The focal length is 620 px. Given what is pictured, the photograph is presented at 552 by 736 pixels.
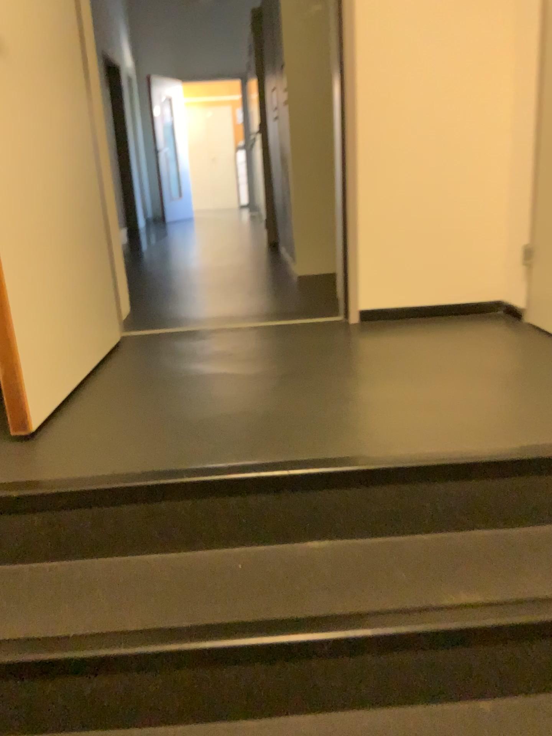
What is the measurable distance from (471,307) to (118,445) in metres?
1.62

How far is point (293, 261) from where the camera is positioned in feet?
12.9

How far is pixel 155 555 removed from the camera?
4.19 ft

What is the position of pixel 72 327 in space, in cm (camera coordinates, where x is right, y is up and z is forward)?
(-58, 9, 176)

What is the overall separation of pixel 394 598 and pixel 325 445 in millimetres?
354

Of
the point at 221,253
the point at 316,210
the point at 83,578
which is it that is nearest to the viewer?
the point at 83,578

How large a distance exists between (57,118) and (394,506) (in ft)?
4.51

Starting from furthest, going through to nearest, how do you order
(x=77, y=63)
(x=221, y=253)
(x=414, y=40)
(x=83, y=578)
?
(x=221, y=253), (x=414, y=40), (x=77, y=63), (x=83, y=578)

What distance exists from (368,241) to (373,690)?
5.39 feet

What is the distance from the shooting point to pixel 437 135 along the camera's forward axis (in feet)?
7.37

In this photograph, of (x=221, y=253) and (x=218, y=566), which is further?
(x=221, y=253)

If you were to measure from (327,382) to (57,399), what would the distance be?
0.73m

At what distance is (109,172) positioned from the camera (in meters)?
2.53

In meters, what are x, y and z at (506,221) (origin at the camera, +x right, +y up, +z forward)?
(0.87, 0.52, 2.33)

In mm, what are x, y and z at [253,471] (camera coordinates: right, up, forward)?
(-45, -230, 1271)

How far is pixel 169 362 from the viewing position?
6.66ft

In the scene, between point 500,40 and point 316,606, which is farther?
point 500,40

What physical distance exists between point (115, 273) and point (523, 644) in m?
1.86

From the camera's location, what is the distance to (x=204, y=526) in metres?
1.28

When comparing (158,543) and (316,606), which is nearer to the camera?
(316,606)

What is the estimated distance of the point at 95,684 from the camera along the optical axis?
1060mm

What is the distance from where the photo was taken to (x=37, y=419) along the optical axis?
1.51 meters

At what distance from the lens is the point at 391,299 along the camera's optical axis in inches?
95.1
